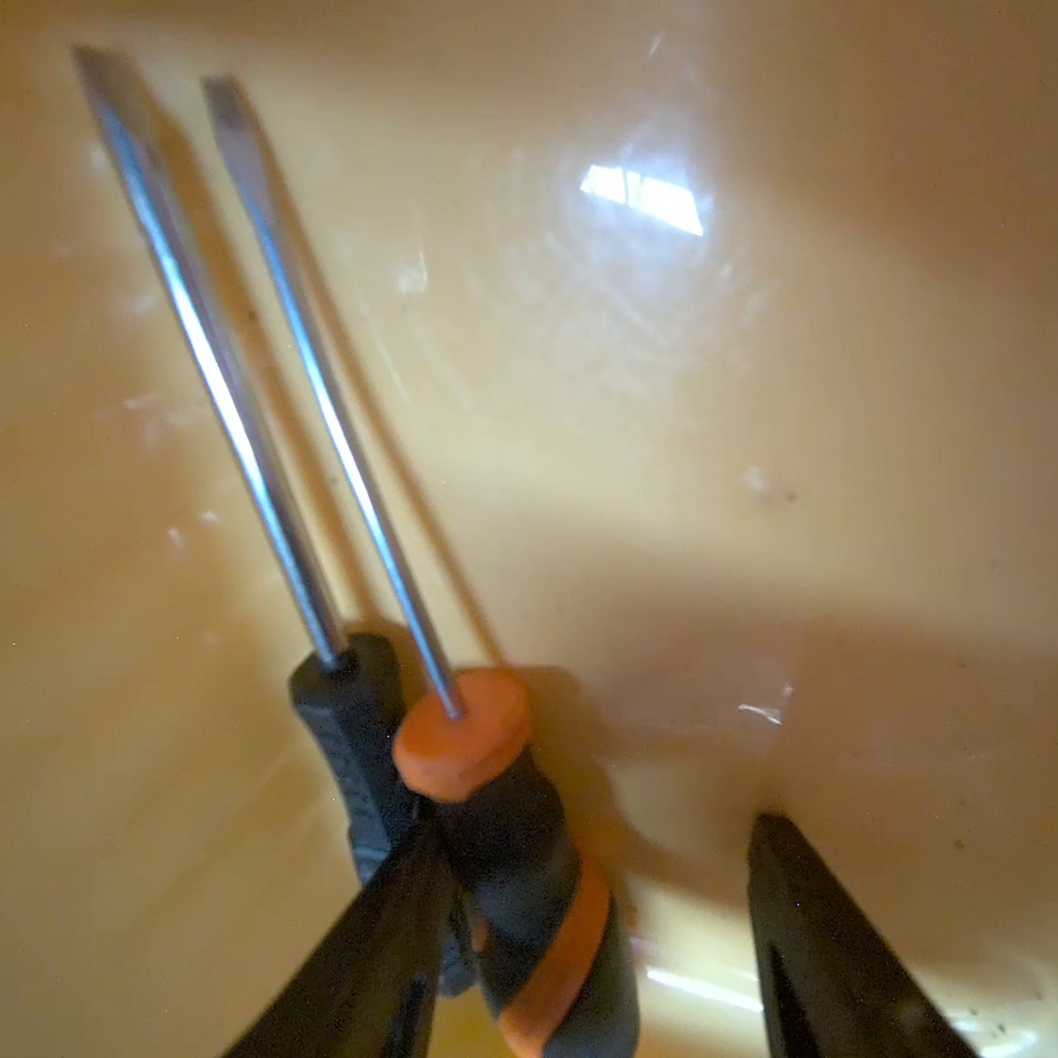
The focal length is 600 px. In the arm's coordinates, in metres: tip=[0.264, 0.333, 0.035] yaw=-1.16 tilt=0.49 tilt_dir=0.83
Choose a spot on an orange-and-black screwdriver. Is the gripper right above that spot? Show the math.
Orange-and-black screwdriver: at (528, 880)
Spot straight below the gripper: (607, 842)
Offset right in the image ≈ -0.009 m
Offset up in the image ≈ 0.000 m
Image right, in the arm's axes = (cos(yaw), sin(yaw)) = (cos(-1.16), sin(-1.16)) = (0.399, -0.917)
Image up, in the arm's axes = (-sin(yaw), cos(yaw)) = (0.917, 0.399)
Move = offset right × image right + offset up × image up = -0.009 × (0.399, -0.917) + 0.000 × (0.917, 0.399) = (-0.004, 0.008) m
Goal = tip + move = (0.264, 0.333) + (-0.004, 0.008) = (0.260, 0.341) m
Length of the move = √((-0.004)² + 0.008²) = 0.009 m
Lined up (within 0.02 m)? 0.009 < 0.02, so yes
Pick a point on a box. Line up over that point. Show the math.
Box: at (909, 385)
Spot straight below the gripper: (607, 842)
Offset right in the image ≈ 0.039 m
Offset up in the image ≈ 0.064 m
Image right, in the arm's axes = (cos(yaw), sin(yaw)) = (cos(-1.16), sin(-1.16)) = (0.399, -0.917)
Image up, in the arm's axes = (-sin(yaw), cos(yaw)) = (0.917, 0.399)
Move = offset right × image right + offset up × image up = 0.039 × (0.399, -0.917) + 0.064 × (0.917, 0.399) = (0.074, -0.010) m
Goal = tip + move = (0.264, 0.333) + (0.074, -0.010) = (0.338, 0.323) m
Length of the move = √(0.074² + (-0.010)²) = 0.075 m
Already lined up (within 0.02 m)? 0.075 ≥ 0.02, so no
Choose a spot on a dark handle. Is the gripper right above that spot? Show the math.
Dark handle: at (353, 723)
Spot straight below the gripper: (607, 842)
Offset right in the image ≈ -0.035 m
Offset up in the image ≈ 0.022 m
Image right, in the arm's axes = (cos(yaw), sin(yaw)) = (cos(-1.16), sin(-1.16)) = (0.399, -0.917)
Image up, in the arm's axes = (-sin(yaw), cos(yaw)) = (0.917, 0.399)
Move = offset right × image right + offset up × image up = -0.035 × (0.399, -0.917) + 0.022 × (0.917, 0.399) = (0.006, 0.041) m
Goal = tip + move = (0.264, 0.333) + (0.006, 0.041) = (0.270, 0.374) m
Length of the move = √(0.006² + 0.041²) = 0.041 m
Lined up (within 0.02 m)? 0.041 ≥ 0.02, so no
